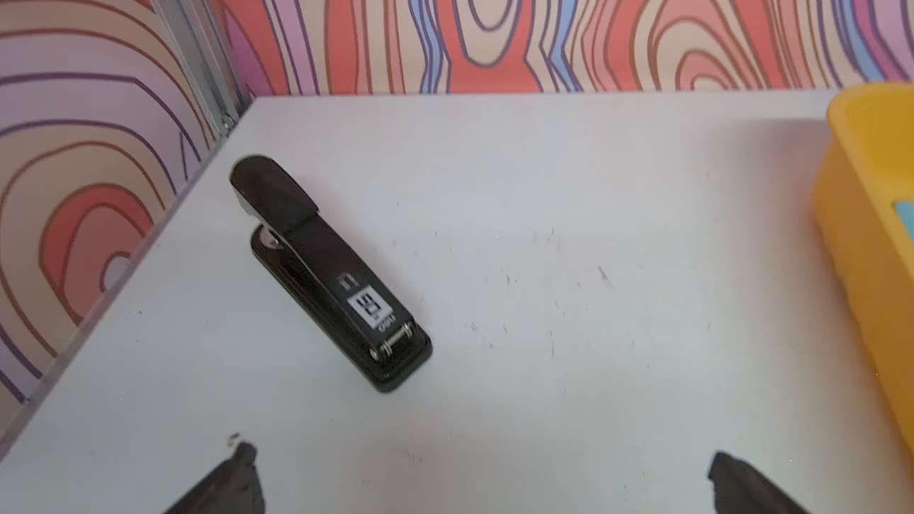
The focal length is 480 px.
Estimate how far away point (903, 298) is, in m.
0.211
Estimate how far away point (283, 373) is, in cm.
25.7
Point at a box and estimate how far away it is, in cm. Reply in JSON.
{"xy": [885, 271], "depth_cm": 22.5}
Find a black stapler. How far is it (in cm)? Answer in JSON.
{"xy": [329, 276], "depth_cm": 24.5}
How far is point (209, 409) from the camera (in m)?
0.245
